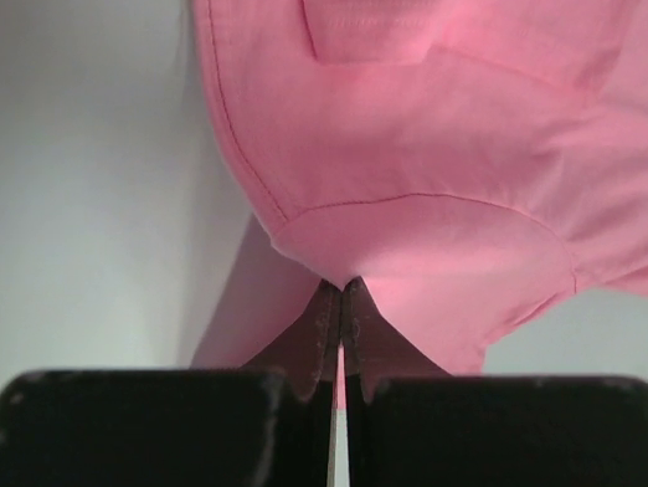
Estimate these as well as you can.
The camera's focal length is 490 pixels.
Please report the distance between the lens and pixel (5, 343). Along the camera's viewing axis, pixel (5, 343) is 180mm out.
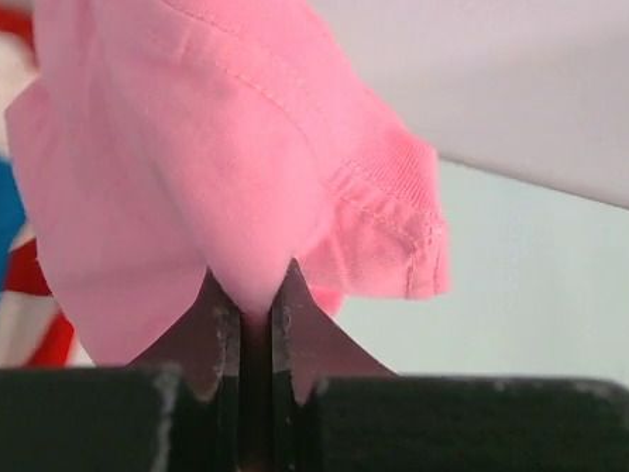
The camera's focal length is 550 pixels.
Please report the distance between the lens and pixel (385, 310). Along the camera's viewing axis, pixel (385, 310) is 595mm out.
